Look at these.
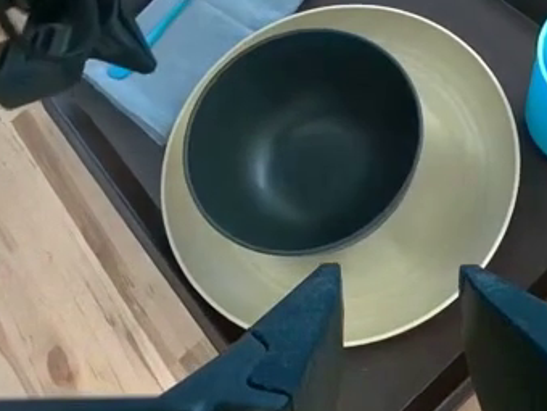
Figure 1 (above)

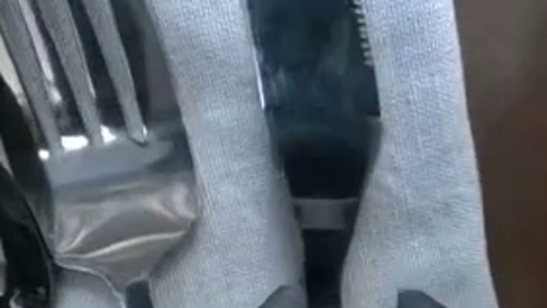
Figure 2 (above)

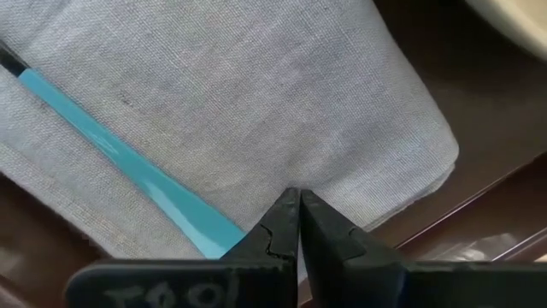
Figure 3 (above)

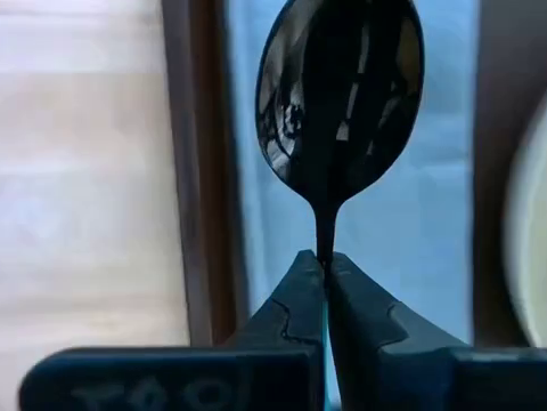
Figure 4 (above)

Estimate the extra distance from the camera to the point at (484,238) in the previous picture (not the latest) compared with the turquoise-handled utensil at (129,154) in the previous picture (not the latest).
around 2.1 cm
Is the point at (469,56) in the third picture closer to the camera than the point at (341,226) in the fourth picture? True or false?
true
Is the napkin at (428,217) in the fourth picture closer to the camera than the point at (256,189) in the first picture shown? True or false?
true
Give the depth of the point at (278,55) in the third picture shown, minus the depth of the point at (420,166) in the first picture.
-27.8 cm
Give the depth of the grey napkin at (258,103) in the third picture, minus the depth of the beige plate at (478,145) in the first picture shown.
-25.1 cm
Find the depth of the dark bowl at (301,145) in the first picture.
around 37.7 cm
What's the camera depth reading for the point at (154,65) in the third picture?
around 8.5 cm
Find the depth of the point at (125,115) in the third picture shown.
around 9.1 cm
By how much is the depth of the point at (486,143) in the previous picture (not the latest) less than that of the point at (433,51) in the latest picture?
7.1 cm
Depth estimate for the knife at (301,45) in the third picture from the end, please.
around 9.8 cm
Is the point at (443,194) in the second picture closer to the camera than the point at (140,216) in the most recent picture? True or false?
true
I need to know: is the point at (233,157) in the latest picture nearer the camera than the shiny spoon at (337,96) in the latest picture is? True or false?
false
